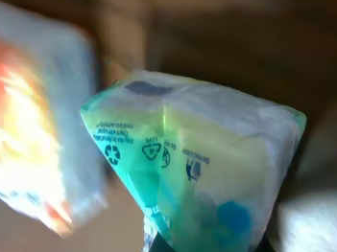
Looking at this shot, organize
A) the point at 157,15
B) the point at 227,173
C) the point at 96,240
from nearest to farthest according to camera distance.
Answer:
the point at 227,173
the point at 157,15
the point at 96,240

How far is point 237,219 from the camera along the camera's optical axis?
0.06 metres

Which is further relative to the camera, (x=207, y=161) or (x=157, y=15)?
(x=157, y=15)

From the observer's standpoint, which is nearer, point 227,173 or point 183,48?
point 227,173

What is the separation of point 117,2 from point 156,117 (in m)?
0.04

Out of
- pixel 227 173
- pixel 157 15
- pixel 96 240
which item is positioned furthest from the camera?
pixel 96 240

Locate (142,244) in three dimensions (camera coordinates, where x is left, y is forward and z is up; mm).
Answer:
(12, 147, -56)

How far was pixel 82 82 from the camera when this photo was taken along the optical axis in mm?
97

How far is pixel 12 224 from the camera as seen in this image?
0.22 metres

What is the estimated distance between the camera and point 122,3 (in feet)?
0.30

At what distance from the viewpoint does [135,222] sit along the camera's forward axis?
14.1 centimetres

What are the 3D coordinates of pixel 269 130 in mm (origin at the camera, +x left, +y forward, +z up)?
(-21, 64, -1)

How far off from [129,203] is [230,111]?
0.275 ft

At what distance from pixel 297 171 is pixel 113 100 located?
5.3 cm

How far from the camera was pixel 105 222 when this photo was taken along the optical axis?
15.6 cm

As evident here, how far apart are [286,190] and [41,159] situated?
0.07 metres

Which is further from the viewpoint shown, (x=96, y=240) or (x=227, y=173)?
(x=96, y=240)

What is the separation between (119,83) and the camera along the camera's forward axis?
84 millimetres

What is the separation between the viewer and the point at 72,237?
0.598 ft

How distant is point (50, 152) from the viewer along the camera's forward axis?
3.78 inches

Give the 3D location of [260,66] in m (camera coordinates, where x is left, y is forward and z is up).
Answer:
(-0.023, 0.077, 0.015)

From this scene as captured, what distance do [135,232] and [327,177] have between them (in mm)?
94

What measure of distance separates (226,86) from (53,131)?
51mm
